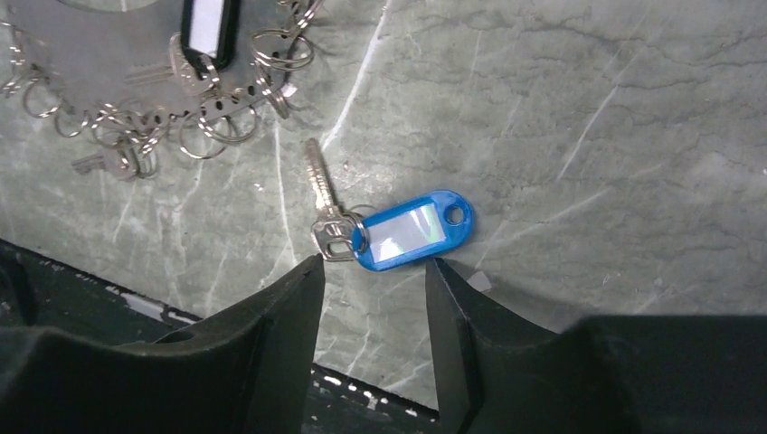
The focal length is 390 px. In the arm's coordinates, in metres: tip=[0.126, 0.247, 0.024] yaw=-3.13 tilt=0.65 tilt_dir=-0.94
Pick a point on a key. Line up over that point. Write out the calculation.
Key: at (334, 225)
Going straight down, the gripper lands at: (382, 257)
Gap right in the picture ≈ -0.024 m
Gap up in the picture ≈ 0.008 m
Picture right, in the arm's axes = (cos(yaw), sin(yaw)) = (cos(-3.13), sin(-3.13)) = (-1.000, -0.012)
Picture up, in the arm's axes = (-sin(yaw), cos(yaw)) = (0.012, -1.000)
Move = gap right × picture right + gap up × picture up = -0.024 × (-1.000, -0.012) + 0.008 × (0.012, -1.000) = (0.024, -0.008) m
Goal = tip + move = (0.126, 0.247) + (0.024, -0.008) = (0.150, 0.239) m
Distance to move = √(0.024² + (-0.008)²) = 0.025 m
Already lined up (within 0.02 m)? 0.025 ≥ 0.02, so no
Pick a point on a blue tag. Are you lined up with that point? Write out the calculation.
Blue tag: at (419, 230)
Going straight down, the gripper lands at: (382, 257)
Gap right in the picture ≈ 0.014 m
Gap up in the picture ≈ 0.014 m
Picture right, in the arm's axes = (cos(yaw), sin(yaw)) = (cos(-3.13), sin(-3.13)) = (-1.000, -0.012)
Picture up, in the arm's axes = (-sin(yaw), cos(yaw)) = (0.012, -1.000)
Move = gap right × picture right + gap up × picture up = 0.014 × (-1.000, -0.012) + 0.014 × (0.012, -1.000) = (-0.014, -0.014) m
Goal = tip + move = (0.126, 0.247) + (-0.014, -0.014) = (0.112, 0.233) m
Distance to move = √((-0.014)² + (-0.014)²) = 0.01980 m
Lined up (within 0.02 m)? 0.01980 < 0.02, so yes
